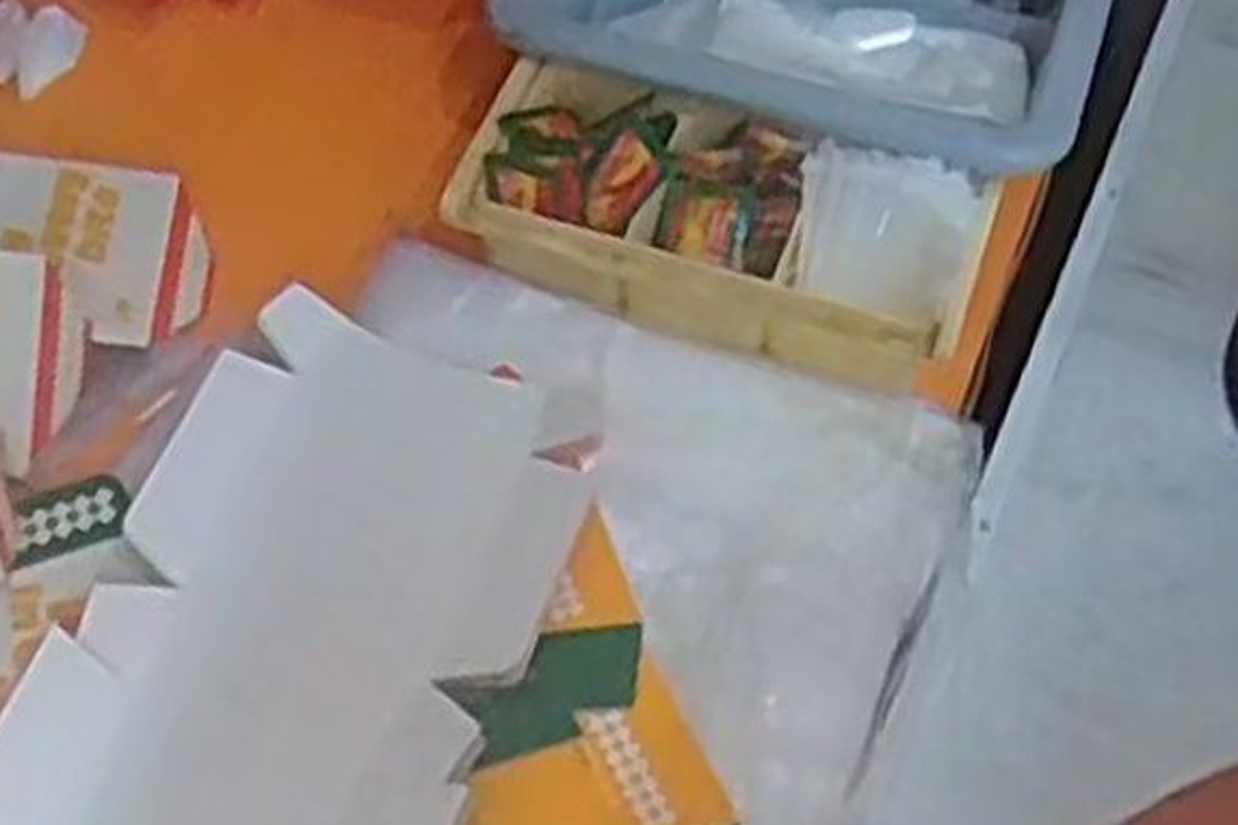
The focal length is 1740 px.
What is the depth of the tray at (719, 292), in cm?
80.6
